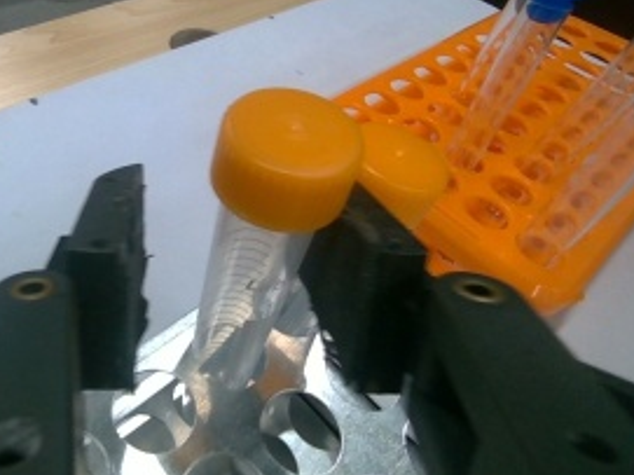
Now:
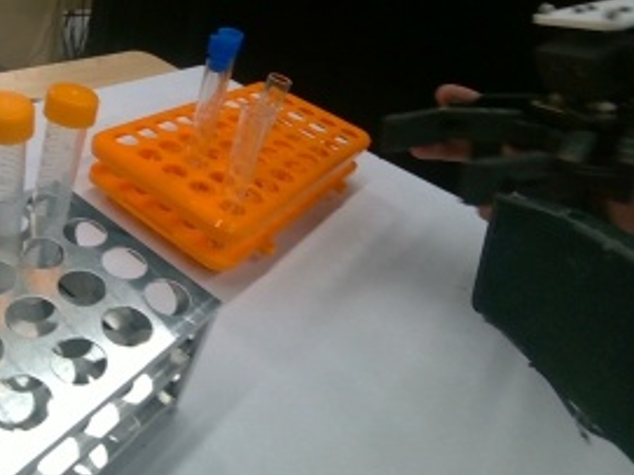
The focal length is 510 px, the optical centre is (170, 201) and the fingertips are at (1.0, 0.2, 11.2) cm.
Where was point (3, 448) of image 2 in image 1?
out of view
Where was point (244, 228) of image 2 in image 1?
[566, 291]
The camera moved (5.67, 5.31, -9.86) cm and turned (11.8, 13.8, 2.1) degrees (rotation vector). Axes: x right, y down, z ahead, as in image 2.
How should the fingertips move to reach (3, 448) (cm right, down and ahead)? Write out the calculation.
Same point in image 1: out of view, so can't triangulate
Depth by eye: about 13.8 cm
Right of the camera = (x - centre x) * depth / focal length = (3 - 170) * 13.8 / 510 = -4.5 cm
Down from the camera = (y - centre y) * depth / focal length = (448 - 201) * 13.8 / 510 = 6.7 cm
Offset = (right, down, depth) - fingertips = (-4.5, 6.7, 13.8) - (1.0, 0.2, 11.2) = (-5.5, 6.5, 2.6) cm
Between the fingers? no
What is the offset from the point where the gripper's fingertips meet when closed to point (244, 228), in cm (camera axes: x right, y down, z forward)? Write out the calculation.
Same point in image 1: (566, 291)
Lens distortion: small
Corrected for the turn = (566, 291) rotated by (-11.8, -13.8, -2.1) degrees = (416, 373)
Parallax in x = 416 - 244 = 172 px
Pixels from centre = 416 - 170 = 246 px
Depth = (focal length * move right - pixels from centre * move ahead) / parallax = (510 * 5.67 - 246 * (-9.86)) / 172 = (2891.7 - (-2425.56)) / 172 = 5317.26 / 172 = 30.9 cm
Right of the camera = (x - centre x) * depth / focal length = (244 - 170) * 30.9 / 510 = 4.5 cm
Down from the camera = (y - centre y) * depth / focal length = (228 - 201) * 30.9 / 510 = 1.6 cm
Offset = (right, down, depth) - fingertips = (4.5, 1.6, 30.9) - (1.0, 0.2, 11.2) = (3.5, 1.4, 19.7) cm
Between the fingers? no
